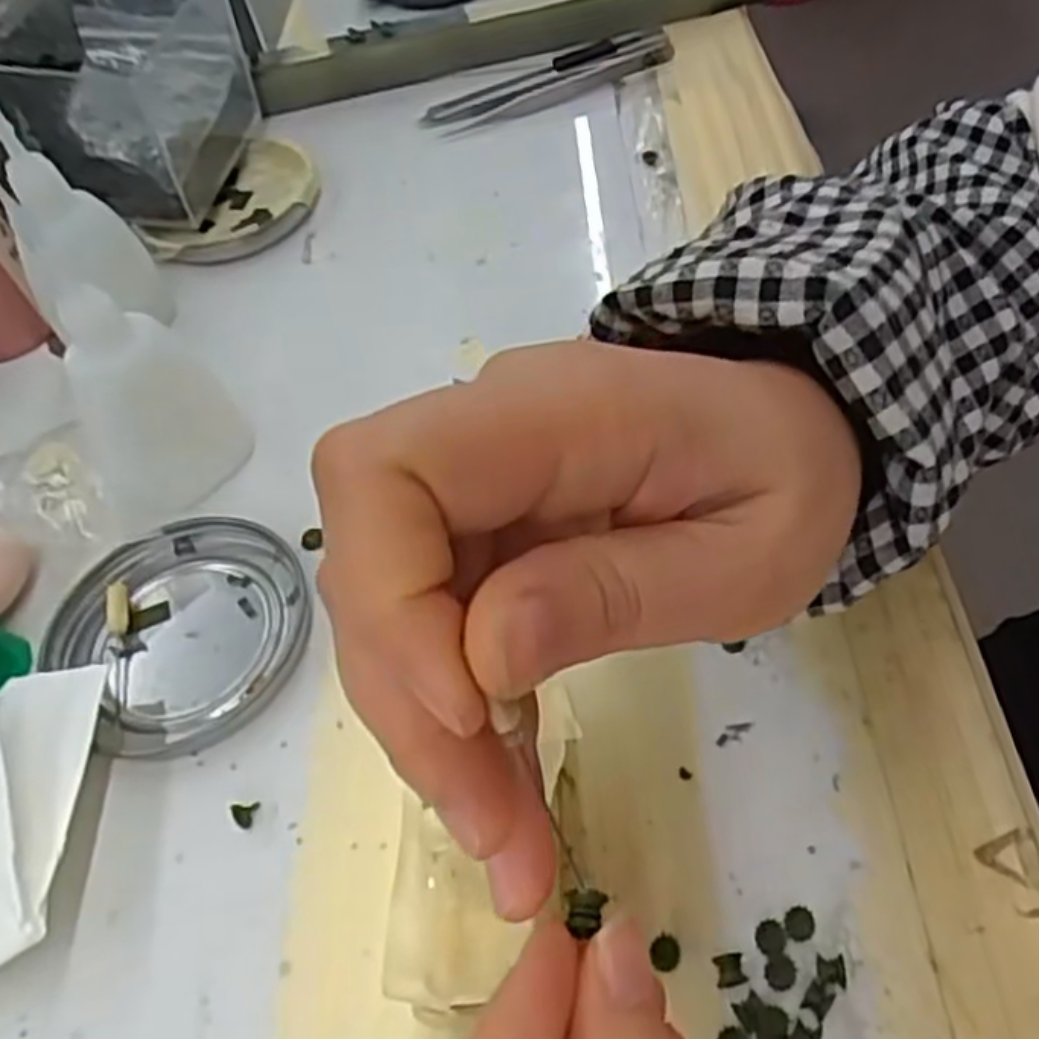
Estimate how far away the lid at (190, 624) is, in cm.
30.0
